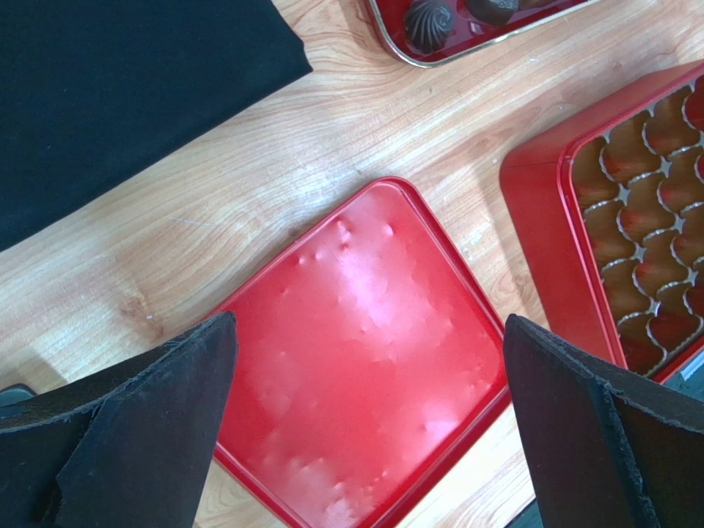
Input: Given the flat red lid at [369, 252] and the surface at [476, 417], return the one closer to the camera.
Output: flat red lid at [369, 252]
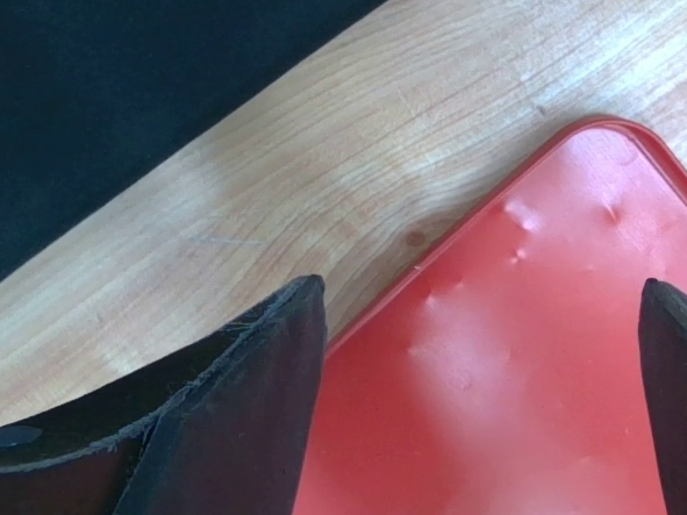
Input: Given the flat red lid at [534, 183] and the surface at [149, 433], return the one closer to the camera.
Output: surface at [149, 433]
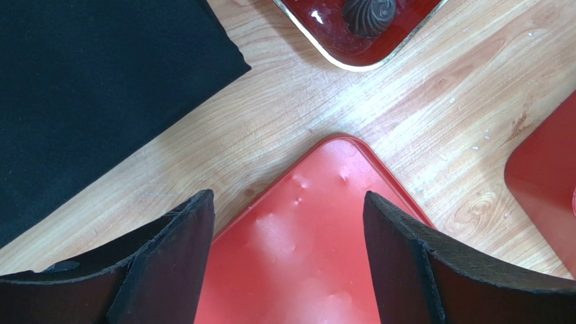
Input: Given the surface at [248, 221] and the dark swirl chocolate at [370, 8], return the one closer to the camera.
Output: dark swirl chocolate at [370, 8]
